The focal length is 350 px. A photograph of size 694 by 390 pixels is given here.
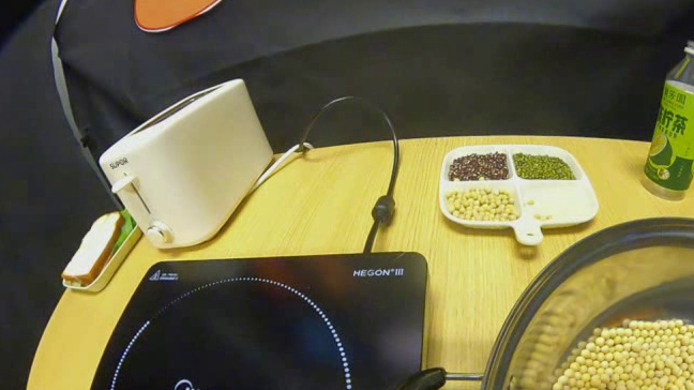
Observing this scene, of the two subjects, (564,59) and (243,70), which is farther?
(243,70)

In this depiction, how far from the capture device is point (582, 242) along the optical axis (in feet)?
0.508

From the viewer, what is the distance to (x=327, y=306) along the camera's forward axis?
199mm

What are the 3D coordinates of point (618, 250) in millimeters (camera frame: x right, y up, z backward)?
(154, -30, -149)

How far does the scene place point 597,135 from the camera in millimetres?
470

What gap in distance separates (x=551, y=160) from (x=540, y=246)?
153mm

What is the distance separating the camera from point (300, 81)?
55.0 cm

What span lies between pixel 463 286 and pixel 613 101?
18.77 inches

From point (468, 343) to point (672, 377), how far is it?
0.481 ft

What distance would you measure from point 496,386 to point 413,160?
1.155ft

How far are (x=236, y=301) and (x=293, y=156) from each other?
346mm

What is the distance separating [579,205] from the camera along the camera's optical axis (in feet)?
0.863

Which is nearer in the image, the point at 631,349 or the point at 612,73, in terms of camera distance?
the point at 631,349

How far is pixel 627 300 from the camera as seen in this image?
157 millimetres

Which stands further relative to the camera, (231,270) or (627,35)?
(627,35)

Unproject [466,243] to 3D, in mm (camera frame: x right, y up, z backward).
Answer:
(101, -46, -275)

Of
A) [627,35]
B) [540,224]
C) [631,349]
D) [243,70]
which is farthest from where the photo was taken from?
[243,70]

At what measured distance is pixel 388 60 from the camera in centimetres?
50.1

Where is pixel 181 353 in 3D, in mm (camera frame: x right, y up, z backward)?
(-124, -109, -196)

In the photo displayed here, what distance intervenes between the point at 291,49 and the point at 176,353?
500mm

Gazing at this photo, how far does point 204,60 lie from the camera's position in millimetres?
548

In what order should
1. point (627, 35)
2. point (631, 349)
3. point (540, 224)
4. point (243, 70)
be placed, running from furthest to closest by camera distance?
point (243, 70), point (627, 35), point (540, 224), point (631, 349)

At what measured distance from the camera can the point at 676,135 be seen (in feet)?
0.701
